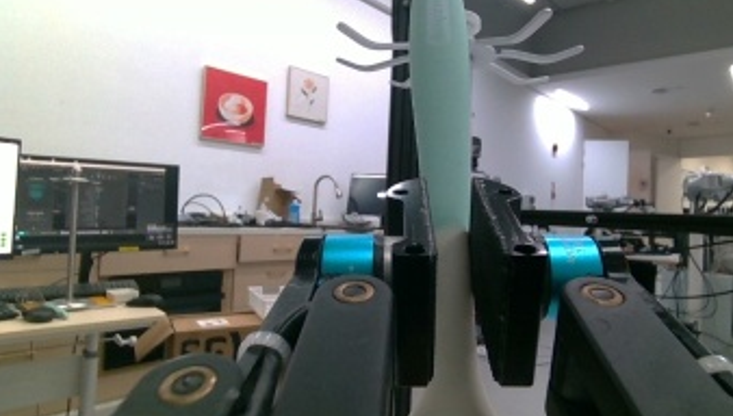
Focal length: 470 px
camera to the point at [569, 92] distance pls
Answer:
I'd say 5.51 metres.
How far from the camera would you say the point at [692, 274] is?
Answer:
I'd say 2.87 metres.
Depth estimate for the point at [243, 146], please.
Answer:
Somewhere near 3.25 metres.
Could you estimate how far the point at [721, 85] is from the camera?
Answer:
Depth: 4.90 metres.
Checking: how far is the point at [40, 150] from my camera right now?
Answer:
Looks like 2.53 metres.
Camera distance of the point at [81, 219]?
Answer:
Somewhere near 1.66 metres.
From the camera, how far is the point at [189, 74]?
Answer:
It's 3.01 metres away.
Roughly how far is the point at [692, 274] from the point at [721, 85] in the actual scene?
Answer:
Straight line: 3.28 metres.
